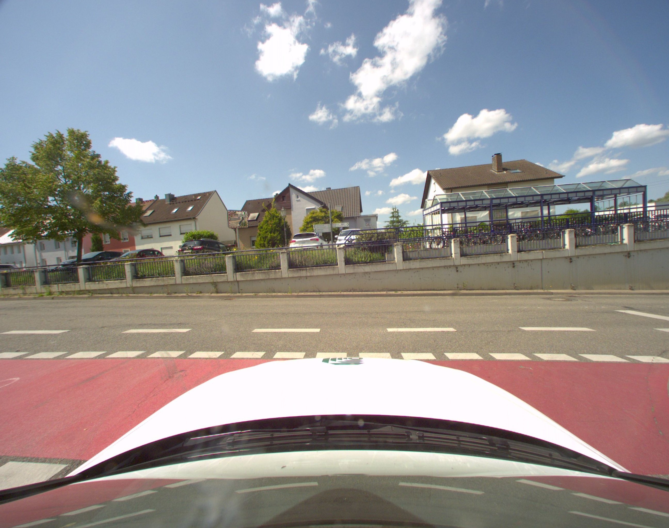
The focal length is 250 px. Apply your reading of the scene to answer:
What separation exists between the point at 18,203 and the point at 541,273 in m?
25.6

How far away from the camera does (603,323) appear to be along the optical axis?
19.6ft

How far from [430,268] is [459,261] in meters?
1.31

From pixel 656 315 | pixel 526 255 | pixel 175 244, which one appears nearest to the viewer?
pixel 656 315

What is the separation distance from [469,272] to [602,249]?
5858 mm

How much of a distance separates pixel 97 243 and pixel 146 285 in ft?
122

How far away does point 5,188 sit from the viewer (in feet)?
39.9

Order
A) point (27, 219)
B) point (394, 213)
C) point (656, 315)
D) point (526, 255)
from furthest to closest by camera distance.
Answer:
point (394, 213) → point (27, 219) → point (526, 255) → point (656, 315)

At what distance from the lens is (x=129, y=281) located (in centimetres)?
1196

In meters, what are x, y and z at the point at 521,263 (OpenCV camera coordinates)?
(8.18, 0.05, 11.23)

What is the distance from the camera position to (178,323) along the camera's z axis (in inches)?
255

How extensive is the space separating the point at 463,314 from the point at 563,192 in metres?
12.0

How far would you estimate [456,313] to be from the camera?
7.17 meters

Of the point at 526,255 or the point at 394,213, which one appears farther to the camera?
the point at 394,213

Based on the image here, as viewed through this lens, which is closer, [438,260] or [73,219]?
[438,260]

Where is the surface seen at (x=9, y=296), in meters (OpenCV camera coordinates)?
(-17.08, 1.72, 12.98)

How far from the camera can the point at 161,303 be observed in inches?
393

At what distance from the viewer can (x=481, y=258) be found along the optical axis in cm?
1110

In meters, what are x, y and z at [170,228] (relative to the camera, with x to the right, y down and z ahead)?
(-24.53, -4.98, 36.51)

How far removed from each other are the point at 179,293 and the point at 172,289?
37 cm

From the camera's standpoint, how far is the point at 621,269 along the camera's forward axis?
11233mm

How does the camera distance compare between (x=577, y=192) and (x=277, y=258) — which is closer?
(x=277, y=258)

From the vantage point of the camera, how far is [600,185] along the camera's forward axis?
14.4 metres
